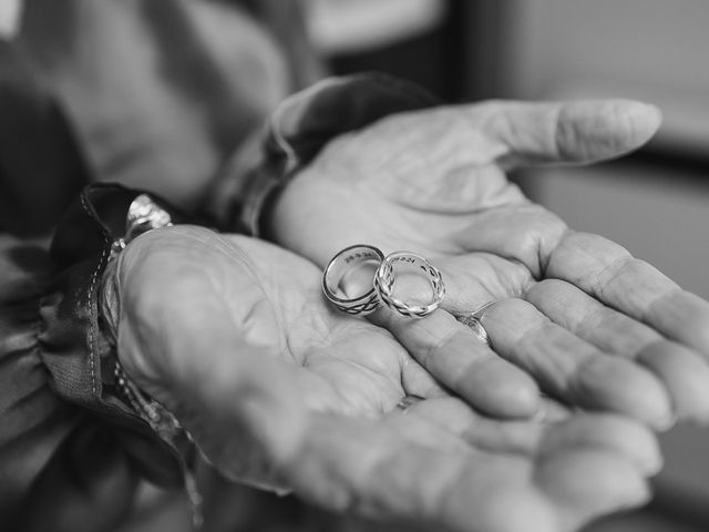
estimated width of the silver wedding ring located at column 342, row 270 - 21 mm
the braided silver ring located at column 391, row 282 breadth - 21 mm
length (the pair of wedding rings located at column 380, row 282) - 37 mm
